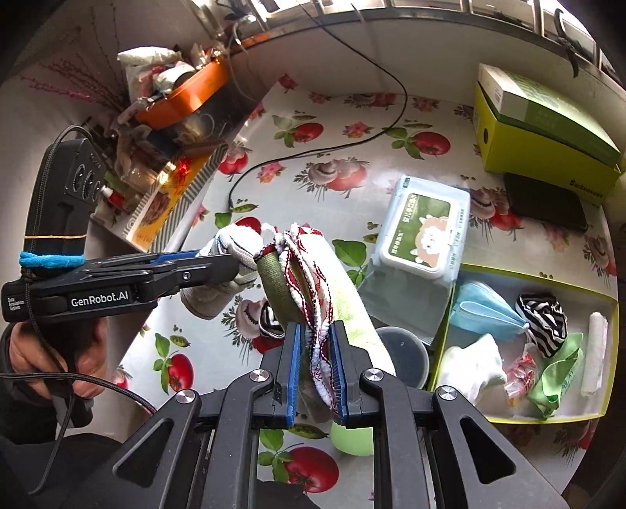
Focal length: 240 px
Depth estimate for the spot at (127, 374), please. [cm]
30.9 centimetres
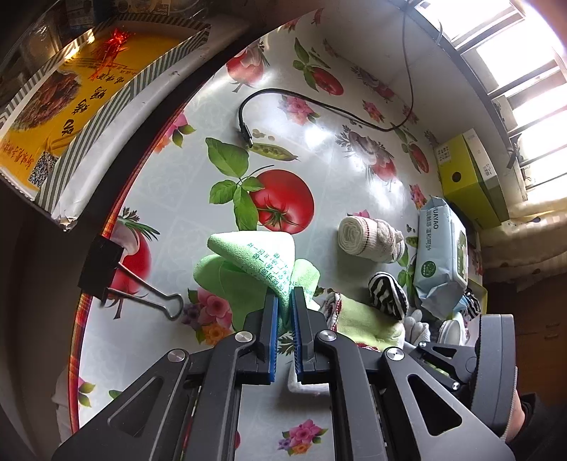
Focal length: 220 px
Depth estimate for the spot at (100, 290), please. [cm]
12.9 centimetres
